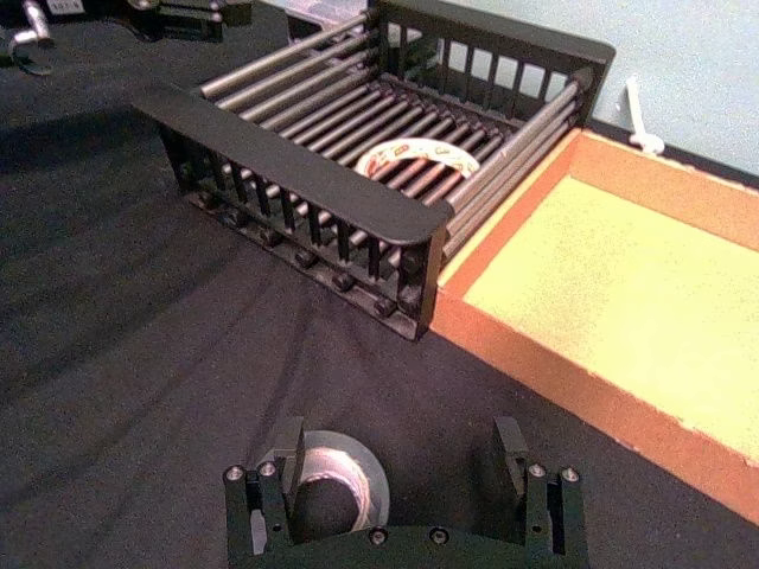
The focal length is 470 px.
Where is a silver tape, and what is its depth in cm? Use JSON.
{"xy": [342, 478], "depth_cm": 20.5}
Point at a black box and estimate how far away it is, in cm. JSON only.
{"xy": [298, 160], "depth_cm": 23.5}
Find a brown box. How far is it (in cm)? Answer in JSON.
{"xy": [617, 392], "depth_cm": 20.8}
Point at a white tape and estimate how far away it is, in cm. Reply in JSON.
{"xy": [415, 155], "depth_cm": 36.3}
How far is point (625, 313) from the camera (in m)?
0.28
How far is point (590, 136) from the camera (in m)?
0.34
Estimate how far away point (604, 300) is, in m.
0.29
